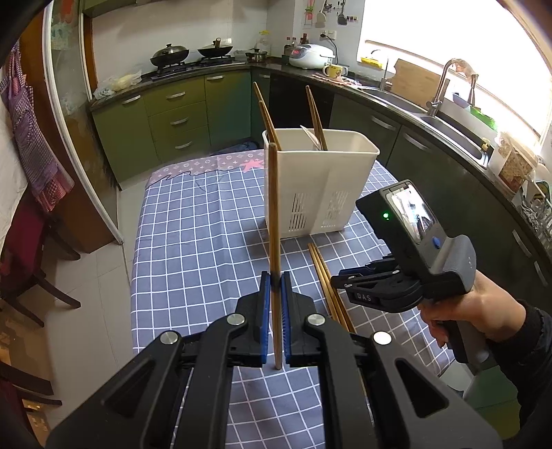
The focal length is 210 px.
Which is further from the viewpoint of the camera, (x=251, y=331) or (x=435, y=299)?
(x=435, y=299)

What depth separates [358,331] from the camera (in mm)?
242

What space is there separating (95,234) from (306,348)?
1473mm

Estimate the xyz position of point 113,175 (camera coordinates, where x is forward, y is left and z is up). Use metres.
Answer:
(1.353, 1.332, 0.416)

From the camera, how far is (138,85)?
1037 mm

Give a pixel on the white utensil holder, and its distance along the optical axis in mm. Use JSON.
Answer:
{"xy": [317, 180], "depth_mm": 251}

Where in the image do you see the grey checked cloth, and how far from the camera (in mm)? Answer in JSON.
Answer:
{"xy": [193, 242], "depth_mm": 323}

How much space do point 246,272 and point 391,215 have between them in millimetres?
209

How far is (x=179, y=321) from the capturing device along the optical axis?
0.239 metres

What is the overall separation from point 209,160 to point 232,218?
20.1cm

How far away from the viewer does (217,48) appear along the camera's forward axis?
1197 millimetres

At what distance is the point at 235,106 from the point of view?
155.8 centimetres

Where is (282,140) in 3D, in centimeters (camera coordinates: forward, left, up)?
(26.1, -1.0, 11.1)

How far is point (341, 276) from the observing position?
25.9 centimetres

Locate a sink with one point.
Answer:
(454, 136)

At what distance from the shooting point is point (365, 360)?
0.064m

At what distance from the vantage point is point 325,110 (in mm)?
1024

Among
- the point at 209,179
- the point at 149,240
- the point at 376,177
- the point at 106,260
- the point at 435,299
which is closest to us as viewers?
the point at 435,299

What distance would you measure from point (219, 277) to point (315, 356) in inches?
9.41

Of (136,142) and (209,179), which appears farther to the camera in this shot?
(136,142)
